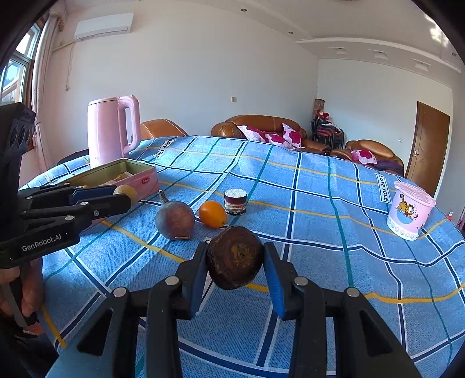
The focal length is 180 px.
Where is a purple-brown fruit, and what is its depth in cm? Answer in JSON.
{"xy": [175, 219], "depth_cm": 18.7}
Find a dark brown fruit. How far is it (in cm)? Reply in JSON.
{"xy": [234, 253], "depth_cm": 10.4}
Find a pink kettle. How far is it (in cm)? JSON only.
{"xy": [107, 134], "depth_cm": 38.0}
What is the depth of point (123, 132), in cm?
41.9
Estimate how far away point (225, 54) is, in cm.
211.3
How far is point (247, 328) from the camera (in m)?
0.115
